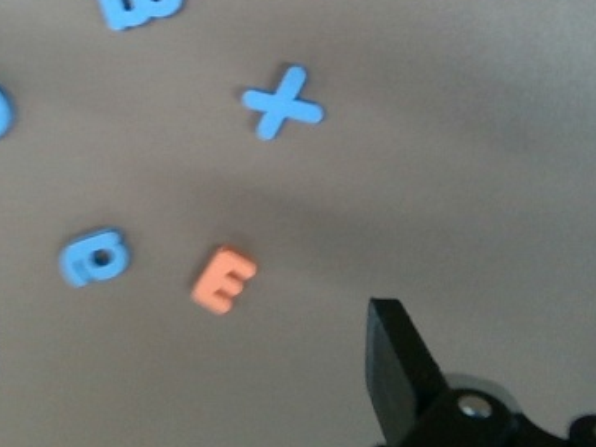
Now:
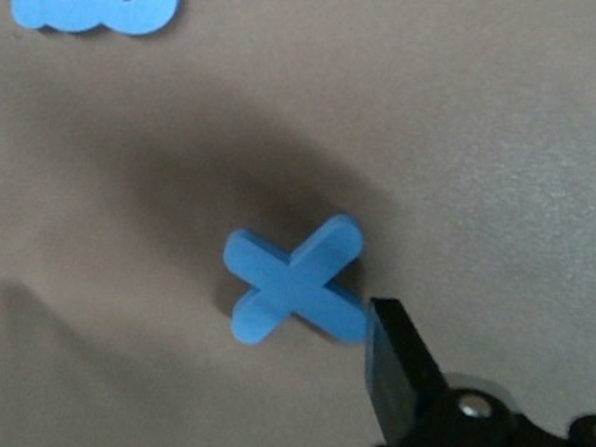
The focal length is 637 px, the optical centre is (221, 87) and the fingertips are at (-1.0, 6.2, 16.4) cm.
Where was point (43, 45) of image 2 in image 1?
[127, 36]
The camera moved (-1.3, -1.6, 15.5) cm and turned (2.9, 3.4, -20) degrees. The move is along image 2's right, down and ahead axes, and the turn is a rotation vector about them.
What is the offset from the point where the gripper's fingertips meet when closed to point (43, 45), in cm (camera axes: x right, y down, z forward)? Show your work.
Match in image 1: (127, 36)
Lens distortion: small
Without the rotation = (127, 36) rotated by (-2.9, -3.4, 20) degrees = (107, 32)
Parallax in x = 107 - 43 = 64 px
Pixels from centre = 107 - 221 = -114 px
Depth = (focal length * move right - pixels from centre * move ahead) / parallax = (637 * (-1.3) - (-114) * 15.5) / 64 = (-828.1 - (-1767)) / 64 = 938.9 / 64 = 14.7 cm
Right of the camera = (x - centre x) * depth / focal length = (43 - 221) * 14.7 / 637 = -4.1 cm
Down from the camera = (y - centre y) * depth / focal length = (45 - 87) * 14.7 / 637 = -1.0 cm
Offset = (right, down, depth) - fingertips = (-4.1, -1.0, 14.7) - (-1.0, 6.2, 16.4) = (-3.1, -7.2, -1.7) cm
If I closed now, would that point be between the fingertips? no
